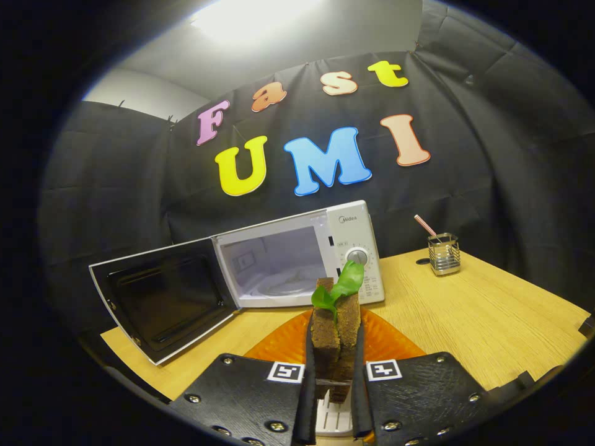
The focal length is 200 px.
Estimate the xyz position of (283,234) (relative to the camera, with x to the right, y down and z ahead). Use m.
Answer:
(-0.031, 0.028, 0.446)

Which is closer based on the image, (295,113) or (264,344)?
(264,344)

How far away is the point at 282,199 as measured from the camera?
902mm

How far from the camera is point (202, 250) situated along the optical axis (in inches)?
18.57

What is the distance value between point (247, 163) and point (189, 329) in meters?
0.857

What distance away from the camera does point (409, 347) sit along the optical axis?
0.227ft

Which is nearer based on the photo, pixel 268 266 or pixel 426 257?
pixel 426 257

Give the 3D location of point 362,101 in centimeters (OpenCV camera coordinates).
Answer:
(26.6, -65.0, 74.4)

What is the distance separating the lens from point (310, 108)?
0.833 m

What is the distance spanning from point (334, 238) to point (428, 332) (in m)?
0.256

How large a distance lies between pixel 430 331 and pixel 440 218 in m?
0.609

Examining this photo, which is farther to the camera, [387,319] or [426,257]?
[426,257]

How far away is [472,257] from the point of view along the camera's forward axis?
0.417m

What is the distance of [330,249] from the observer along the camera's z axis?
16.15 inches

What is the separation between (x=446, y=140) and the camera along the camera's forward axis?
0.598 meters

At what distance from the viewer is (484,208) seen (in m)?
0.534

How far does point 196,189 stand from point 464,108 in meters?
1.415

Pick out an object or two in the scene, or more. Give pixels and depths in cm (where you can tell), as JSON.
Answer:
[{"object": "wire holder", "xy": [444, 254]}, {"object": "orange plate", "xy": [280, 344], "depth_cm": 8.8}, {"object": "white microwave", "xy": [305, 260], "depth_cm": 66.1}, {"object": "wooden table", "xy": [478, 316], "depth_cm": 18.2}, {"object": "food", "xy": [336, 329], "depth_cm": 10.2}]
